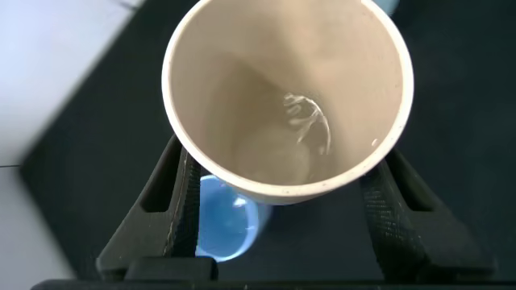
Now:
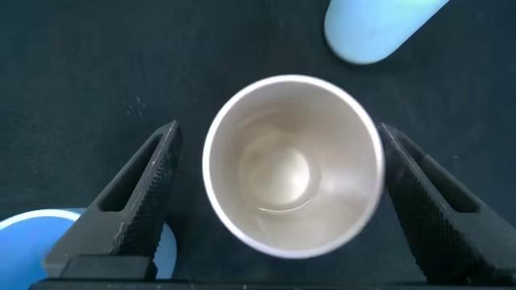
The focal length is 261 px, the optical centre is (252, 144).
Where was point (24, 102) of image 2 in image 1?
[155, 130]
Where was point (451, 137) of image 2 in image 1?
[451, 73]
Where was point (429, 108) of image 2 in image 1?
[428, 55]
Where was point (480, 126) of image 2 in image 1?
[478, 56]
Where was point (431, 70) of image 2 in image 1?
[425, 22]
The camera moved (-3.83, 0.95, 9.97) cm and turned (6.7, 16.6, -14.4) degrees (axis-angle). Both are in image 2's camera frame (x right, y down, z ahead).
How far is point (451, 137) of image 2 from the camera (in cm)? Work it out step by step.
In image 1: (451, 73)
Lens distortion: small
Without the rotation = (451, 73) rotated by (-6.7, -16.6, 14.4) degrees = (355, 147)
Shift in x = 355 - 451 = -96 px
Pixels from centre = 355 - 252 = 103 px
Depth = (focal length * move right - pixels from centre * move ahead) / shift = (261 * (-3.83) - 103 * 9.97) / (-96) = (-999.63 - 1026.91) / (-96) = -2026.54 / (-96) = 21.1 cm
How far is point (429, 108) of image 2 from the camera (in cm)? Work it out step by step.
In image 1: (428, 55)
Lens distortion: small
Without the rotation = (428, 55) rotated by (-6.7, -16.6, 14.4) degrees = (342, 128)
Shift in x = 342 - 429 = -87 px
Pixels from centre = 342 - 252 = 90 px
Depth = (focal length * move right - pixels from centre * move ahead) / shift = (261 * (-3.83) - 90 * 9.97) / (-87) = (-999.63 - 897.3) / (-87) = -1896.93 / (-87) = 21.8 cm
